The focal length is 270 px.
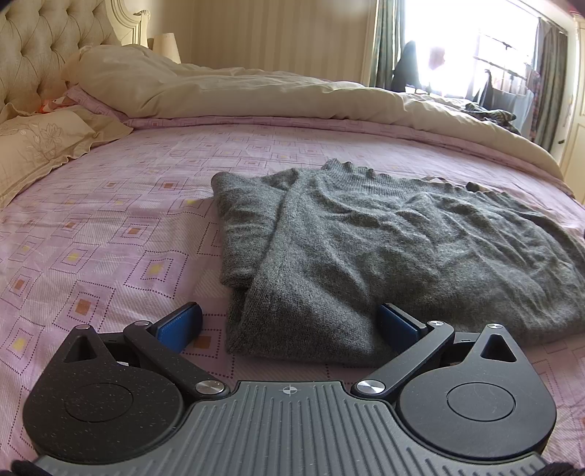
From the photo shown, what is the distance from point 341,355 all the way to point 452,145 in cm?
69.0

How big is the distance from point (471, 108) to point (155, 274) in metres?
1.298

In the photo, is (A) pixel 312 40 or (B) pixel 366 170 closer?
(B) pixel 366 170

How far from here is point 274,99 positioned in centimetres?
53.3

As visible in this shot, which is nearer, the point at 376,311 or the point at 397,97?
the point at 376,311

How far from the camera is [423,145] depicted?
56.1cm

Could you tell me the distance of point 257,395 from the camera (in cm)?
6.0

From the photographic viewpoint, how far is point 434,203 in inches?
9.06

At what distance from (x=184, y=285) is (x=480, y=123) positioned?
33.38 inches

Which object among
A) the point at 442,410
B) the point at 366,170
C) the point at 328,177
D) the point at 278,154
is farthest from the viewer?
the point at 278,154

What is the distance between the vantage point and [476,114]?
2.690 feet

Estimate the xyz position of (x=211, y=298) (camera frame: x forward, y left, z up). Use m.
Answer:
(0.148, 0.044, -0.030)

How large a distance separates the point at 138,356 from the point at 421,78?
2.463 metres

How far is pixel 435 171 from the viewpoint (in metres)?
0.380

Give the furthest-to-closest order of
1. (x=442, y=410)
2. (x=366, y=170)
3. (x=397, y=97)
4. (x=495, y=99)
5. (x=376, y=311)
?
(x=495, y=99)
(x=397, y=97)
(x=366, y=170)
(x=376, y=311)
(x=442, y=410)

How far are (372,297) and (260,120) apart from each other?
52.3 cm

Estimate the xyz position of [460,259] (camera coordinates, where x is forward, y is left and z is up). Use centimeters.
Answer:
(15.8, -11.5, -1.0)

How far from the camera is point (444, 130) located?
0.582 m

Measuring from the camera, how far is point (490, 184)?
37.6cm

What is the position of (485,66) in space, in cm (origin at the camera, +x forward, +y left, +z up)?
(149.4, -168.9, 153.7)

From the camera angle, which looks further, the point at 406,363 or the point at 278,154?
the point at 278,154

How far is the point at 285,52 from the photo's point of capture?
5.602 ft

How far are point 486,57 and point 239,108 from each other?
8.409ft
